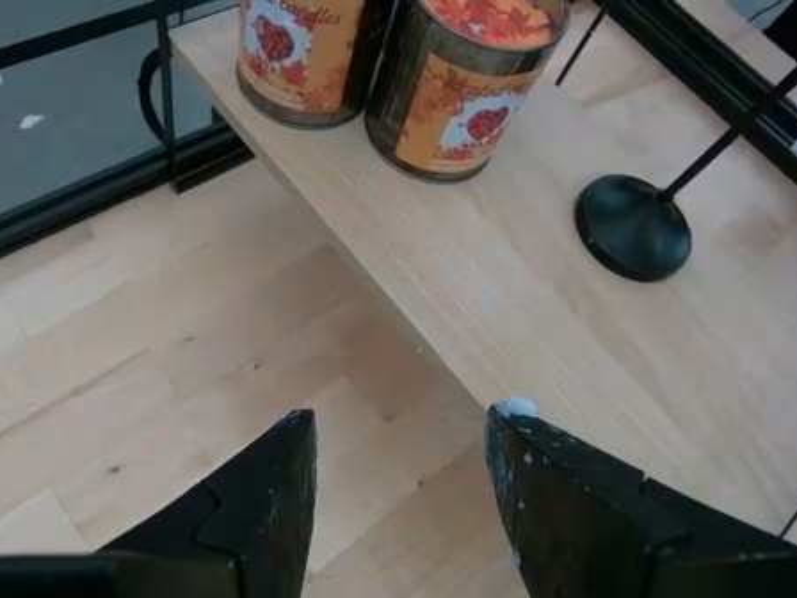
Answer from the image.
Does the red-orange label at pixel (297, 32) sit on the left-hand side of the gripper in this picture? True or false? True
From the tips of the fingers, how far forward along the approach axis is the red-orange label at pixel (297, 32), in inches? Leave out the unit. 7.7
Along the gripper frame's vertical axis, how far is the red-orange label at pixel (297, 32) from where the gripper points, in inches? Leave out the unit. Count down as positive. -3.6
